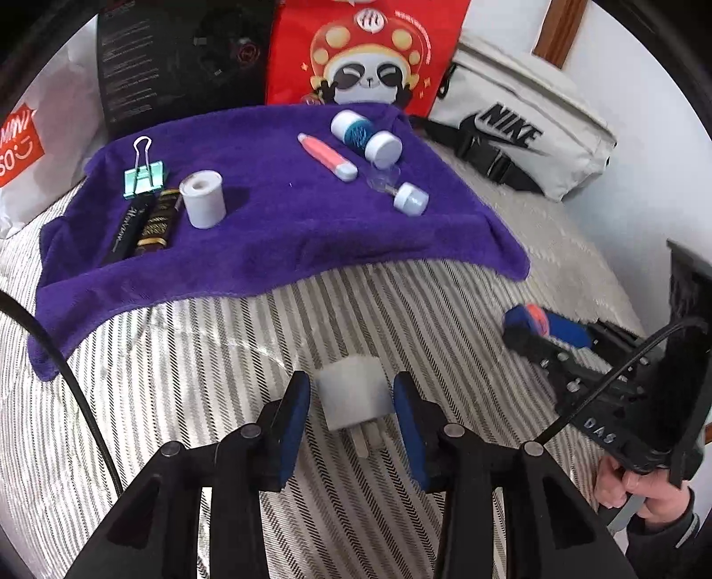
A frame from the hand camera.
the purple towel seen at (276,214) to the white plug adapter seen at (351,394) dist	0.14m
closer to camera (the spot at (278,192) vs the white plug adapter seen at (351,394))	the white plug adapter seen at (351,394)
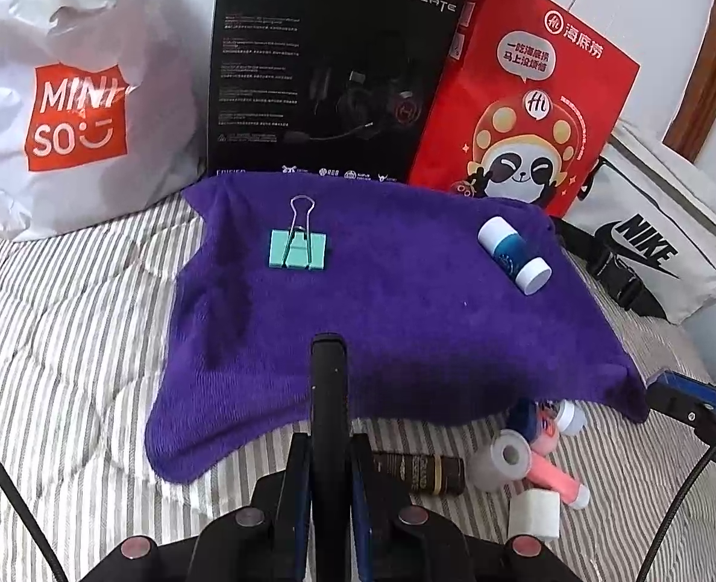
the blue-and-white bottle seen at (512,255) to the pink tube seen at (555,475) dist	0.20m
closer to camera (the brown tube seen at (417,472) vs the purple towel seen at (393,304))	the brown tube
